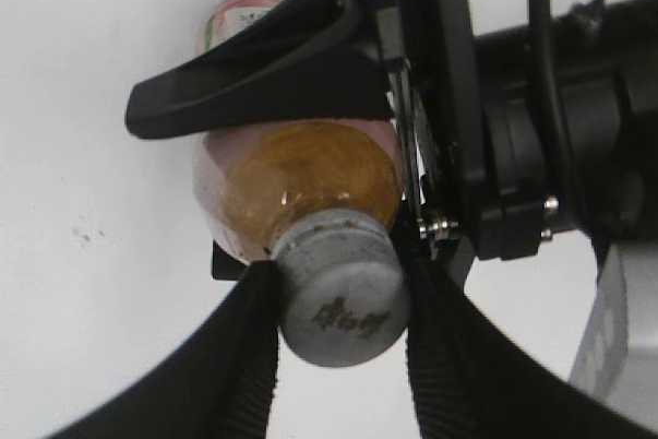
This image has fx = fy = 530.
how far up or down should you move the gripper, in its own frame, to line up on the cap at 339,299?
1.1 cm up.
What distance is the cap at 339,299 from the camera at?
A) 10.4 cm
B) 70.8 cm
C) 19.8 cm
D) 37.4 cm
A
